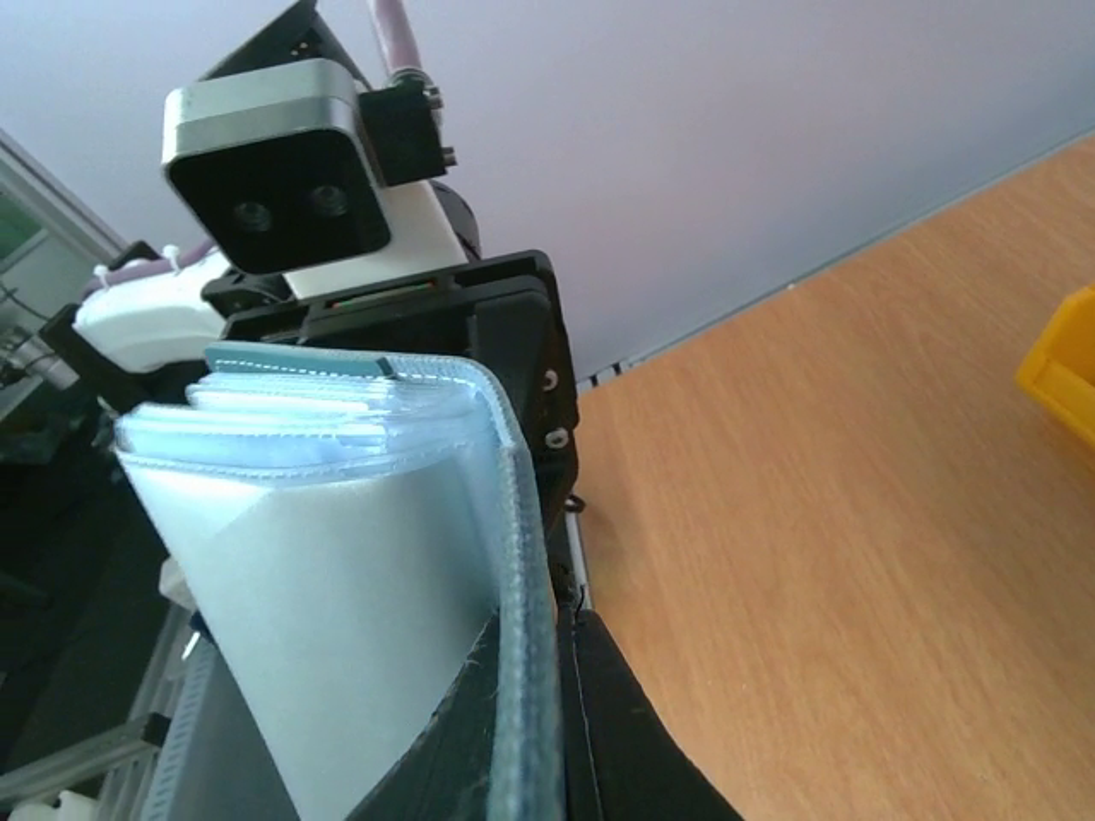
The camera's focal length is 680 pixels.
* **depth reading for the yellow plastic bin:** 17 inches
